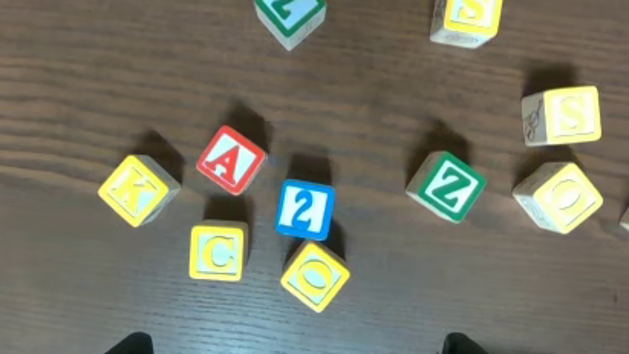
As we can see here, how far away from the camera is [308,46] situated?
30.6cm

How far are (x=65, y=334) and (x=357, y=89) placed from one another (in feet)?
0.787

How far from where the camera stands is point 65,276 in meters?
0.304

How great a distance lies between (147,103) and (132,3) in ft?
0.203

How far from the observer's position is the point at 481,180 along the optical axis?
0.920 feet

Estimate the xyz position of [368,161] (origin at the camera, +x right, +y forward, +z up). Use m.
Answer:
(0.032, 0.309, 0.009)

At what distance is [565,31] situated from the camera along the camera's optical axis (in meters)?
0.310

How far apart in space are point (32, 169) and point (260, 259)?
0.154m

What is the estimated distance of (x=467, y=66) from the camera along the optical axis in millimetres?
309

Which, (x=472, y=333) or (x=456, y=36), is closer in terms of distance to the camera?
(x=456, y=36)

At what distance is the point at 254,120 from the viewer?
0.306 meters

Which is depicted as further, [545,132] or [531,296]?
[531,296]

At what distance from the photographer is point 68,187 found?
0.303m

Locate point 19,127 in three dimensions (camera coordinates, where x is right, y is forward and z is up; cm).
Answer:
(-18.5, 30.2, 3.1)

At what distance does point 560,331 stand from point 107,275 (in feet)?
0.938

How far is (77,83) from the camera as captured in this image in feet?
0.992

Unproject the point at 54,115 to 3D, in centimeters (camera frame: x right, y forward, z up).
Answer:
(-16.3, 30.2, 3.8)

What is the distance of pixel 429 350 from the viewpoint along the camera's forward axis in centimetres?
31.2

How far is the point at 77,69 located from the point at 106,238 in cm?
10.6

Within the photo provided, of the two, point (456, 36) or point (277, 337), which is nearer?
point (456, 36)

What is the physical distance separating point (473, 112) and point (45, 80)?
26.6 centimetres
